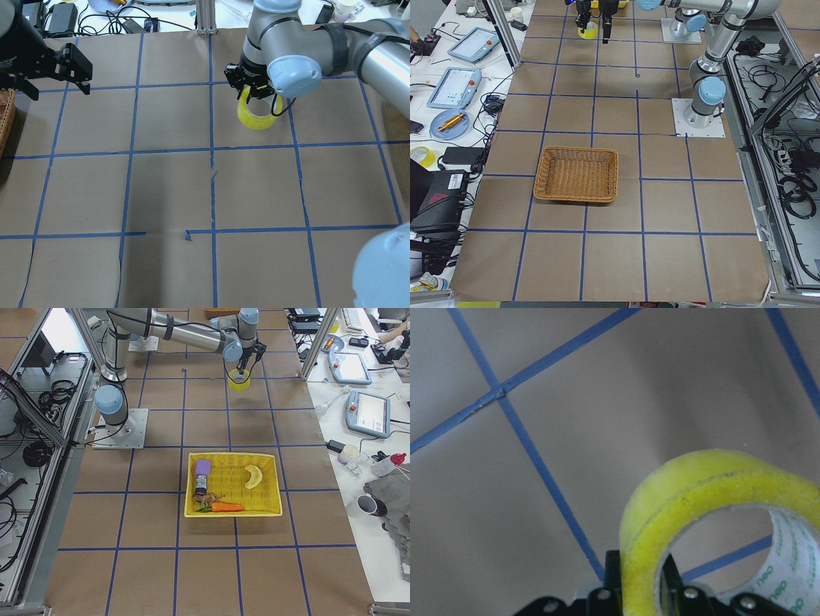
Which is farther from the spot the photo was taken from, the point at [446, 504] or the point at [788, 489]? the point at [446, 504]
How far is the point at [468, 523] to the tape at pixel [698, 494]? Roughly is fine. 10 in
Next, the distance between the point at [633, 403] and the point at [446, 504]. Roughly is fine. 8 in
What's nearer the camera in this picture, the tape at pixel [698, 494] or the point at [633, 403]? the tape at pixel [698, 494]
